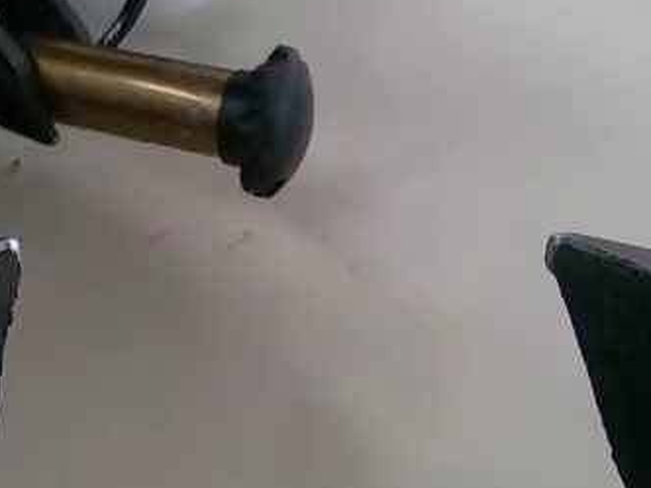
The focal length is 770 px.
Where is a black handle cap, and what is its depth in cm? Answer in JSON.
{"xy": [271, 102], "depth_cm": 23.3}
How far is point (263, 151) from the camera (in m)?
0.236
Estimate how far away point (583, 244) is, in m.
0.096
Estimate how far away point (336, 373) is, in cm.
23.8
